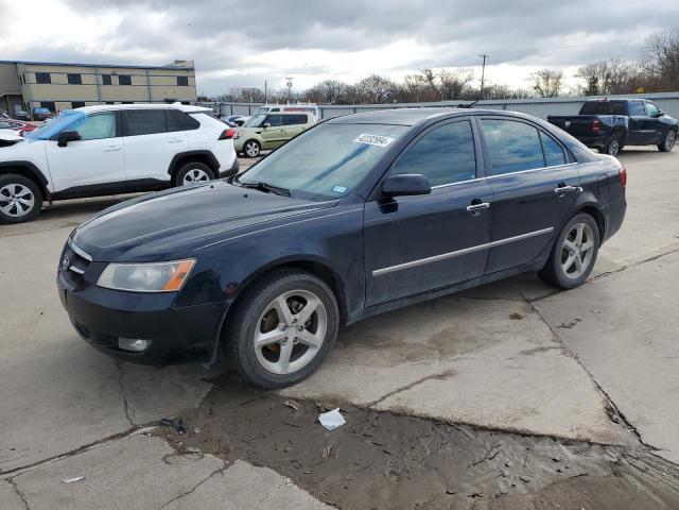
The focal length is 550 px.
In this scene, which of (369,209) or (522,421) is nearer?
(522,421)

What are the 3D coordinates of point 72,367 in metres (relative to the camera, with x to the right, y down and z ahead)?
(-1.79, 0.75, 3.71)

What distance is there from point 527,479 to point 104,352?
2.33 metres

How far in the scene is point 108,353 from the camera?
10.2ft

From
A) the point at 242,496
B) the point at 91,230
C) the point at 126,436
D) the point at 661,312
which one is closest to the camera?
the point at 242,496

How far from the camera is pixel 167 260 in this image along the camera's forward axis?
296 cm

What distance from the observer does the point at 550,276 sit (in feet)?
16.4

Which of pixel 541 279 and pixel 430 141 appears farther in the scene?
pixel 541 279

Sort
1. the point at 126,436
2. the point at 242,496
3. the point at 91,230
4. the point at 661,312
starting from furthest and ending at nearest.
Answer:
the point at 661,312 → the point at 91,230 → the point at 126,436 → the point at 242,496

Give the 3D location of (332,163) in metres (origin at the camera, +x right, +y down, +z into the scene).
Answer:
(-0.05, -0.66, 3.97)

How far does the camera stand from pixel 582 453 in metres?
2.77

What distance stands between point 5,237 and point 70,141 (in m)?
1.81

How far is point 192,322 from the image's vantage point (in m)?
2.97

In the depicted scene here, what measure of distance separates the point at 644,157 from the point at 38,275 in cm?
1726

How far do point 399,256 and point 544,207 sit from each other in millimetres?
1583

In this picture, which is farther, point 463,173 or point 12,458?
point 463,173

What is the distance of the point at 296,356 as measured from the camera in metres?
3.50

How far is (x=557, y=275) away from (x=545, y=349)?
4.06 feet

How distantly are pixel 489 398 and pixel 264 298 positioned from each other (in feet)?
4.74

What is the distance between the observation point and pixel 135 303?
2.93 metres

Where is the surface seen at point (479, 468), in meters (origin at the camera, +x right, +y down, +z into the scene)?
(0.67, 1.02, 2.65)

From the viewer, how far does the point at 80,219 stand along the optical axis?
8.68 m

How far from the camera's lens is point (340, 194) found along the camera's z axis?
3.60m
